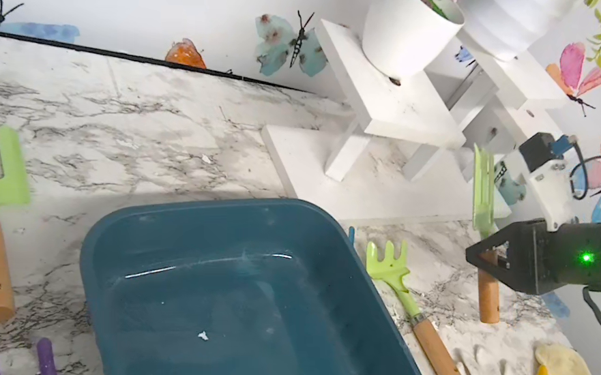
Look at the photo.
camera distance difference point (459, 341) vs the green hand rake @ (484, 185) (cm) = 11
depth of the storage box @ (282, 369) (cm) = 41
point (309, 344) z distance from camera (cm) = 45
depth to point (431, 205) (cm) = 70
